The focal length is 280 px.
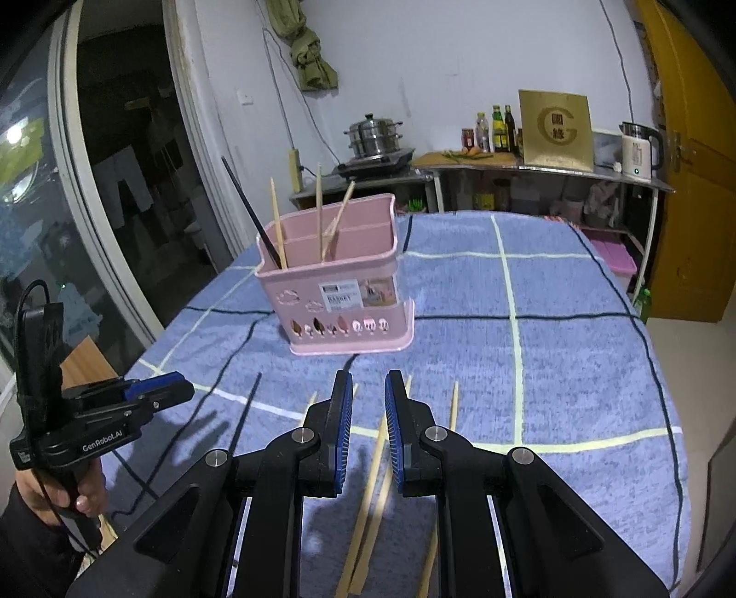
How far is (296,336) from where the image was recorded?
317 millimetres

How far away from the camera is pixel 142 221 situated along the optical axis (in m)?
2.402

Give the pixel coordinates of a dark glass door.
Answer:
(115, 184)

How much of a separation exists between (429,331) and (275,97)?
1481mm

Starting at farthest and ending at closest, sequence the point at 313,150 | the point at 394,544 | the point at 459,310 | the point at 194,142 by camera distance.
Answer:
the point at 313,150, the point at 194,142, the point at 459,310, the point at 394,544

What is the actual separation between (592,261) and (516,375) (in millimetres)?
273

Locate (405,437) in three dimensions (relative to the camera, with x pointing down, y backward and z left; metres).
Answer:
(0.039, -0.079, -0.012)

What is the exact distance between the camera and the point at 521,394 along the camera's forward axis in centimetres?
21.1

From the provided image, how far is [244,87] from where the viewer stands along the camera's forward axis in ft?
3.082

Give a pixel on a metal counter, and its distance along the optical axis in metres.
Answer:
(529,168), 0.835 metres

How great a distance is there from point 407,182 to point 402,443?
1.159 m

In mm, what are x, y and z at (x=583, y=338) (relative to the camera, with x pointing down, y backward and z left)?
(31, -230, -226)

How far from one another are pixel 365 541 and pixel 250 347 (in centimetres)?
27.7

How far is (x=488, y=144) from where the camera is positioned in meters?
1.185

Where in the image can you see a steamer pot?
[375,136]

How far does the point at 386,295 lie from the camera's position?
262 millimetres

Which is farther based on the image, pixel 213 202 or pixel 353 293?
pixel 213 202

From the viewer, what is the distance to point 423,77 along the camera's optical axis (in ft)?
3.647

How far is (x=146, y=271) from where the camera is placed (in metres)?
2.555

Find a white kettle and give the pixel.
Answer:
[640, 150]

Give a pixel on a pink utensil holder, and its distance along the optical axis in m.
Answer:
(343,295), 0.268 m

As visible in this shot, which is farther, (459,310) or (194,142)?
(194,142)
